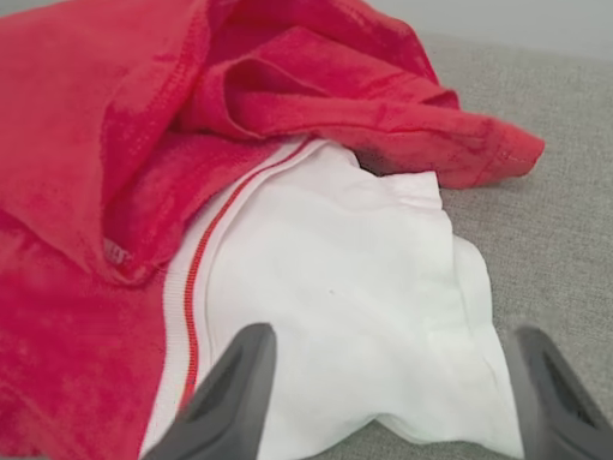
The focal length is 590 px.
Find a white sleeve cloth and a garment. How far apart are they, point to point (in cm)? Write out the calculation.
White sleeve cloth: pixel (341, 266), depth ≈ 20.2 cm
Garment: pixel (5, 298), depth ≈ 20.9 cm
Gap in the image plane ≈ 12.2 cm
Depth gap = 20.9 − 20.2 = 0.7 cm
Distance = √(gap in the image plane² + depth gap²) = √(12.2² + 0.7²) = 12.2 cm
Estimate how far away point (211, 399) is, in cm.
8.8
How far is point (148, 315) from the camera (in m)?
0.206
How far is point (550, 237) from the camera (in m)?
0.248
